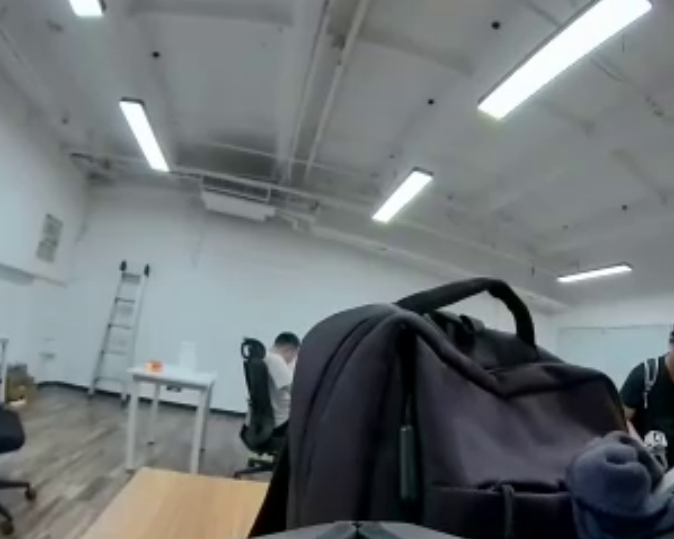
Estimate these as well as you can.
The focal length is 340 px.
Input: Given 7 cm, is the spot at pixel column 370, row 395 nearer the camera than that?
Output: no
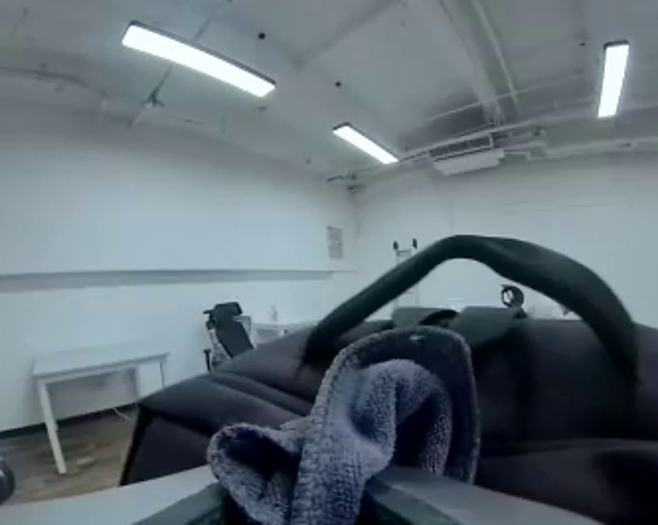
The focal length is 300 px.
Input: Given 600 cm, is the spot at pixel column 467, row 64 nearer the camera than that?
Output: yes
